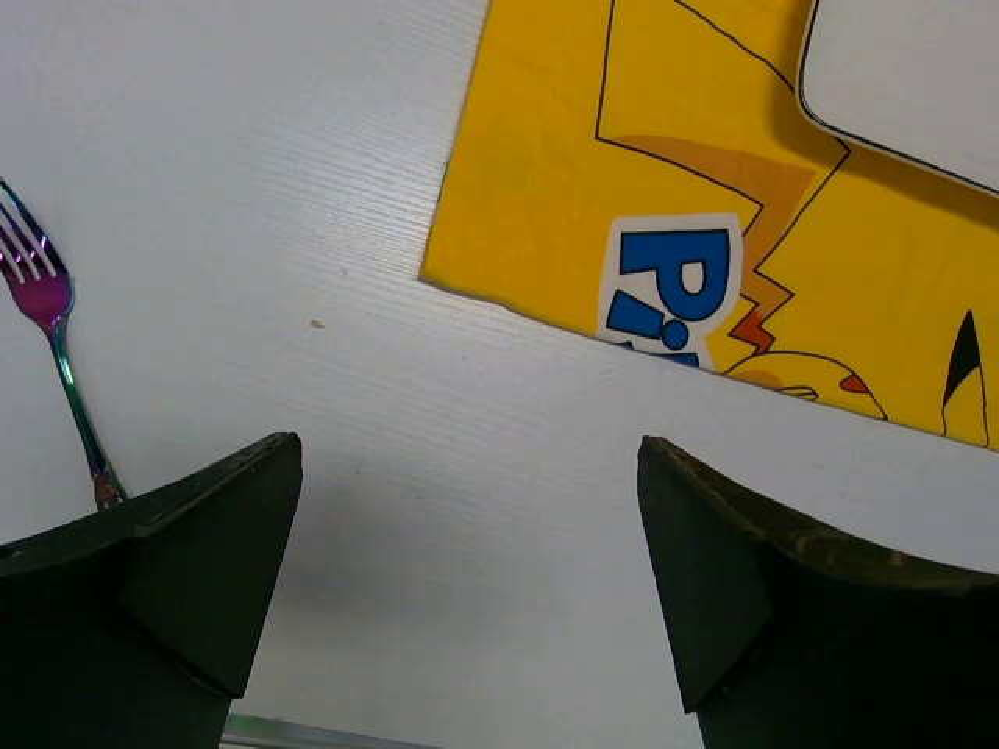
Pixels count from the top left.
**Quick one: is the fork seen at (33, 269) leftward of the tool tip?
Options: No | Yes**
Yes

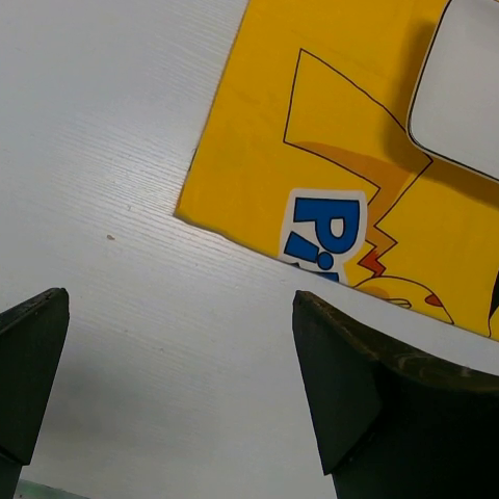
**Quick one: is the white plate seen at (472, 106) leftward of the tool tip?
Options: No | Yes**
No

